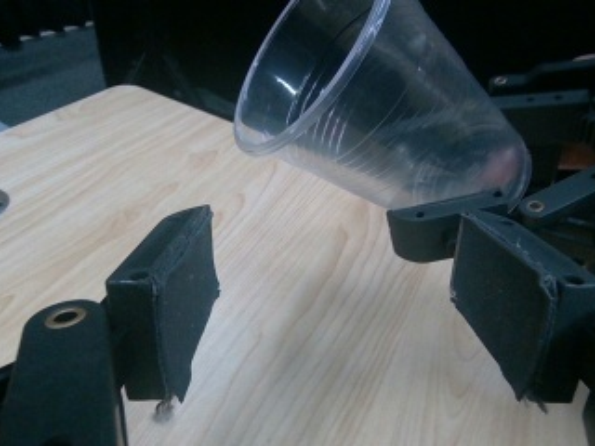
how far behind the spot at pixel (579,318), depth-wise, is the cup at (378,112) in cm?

4.2 cm

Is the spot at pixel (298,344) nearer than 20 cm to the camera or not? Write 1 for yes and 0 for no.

0

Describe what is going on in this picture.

A clear plastic cup is tilted on its side above a light wood-grain table, apparently held by a dark gripper on the right. In the foreground, two dark padded gripper fingers are spread open with nothing between them. The background is mostly dark.

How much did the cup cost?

Can't tell from the photo.

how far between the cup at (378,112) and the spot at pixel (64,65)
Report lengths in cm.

223.4 cm

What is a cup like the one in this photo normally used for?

It is normally used for drinking beverages.

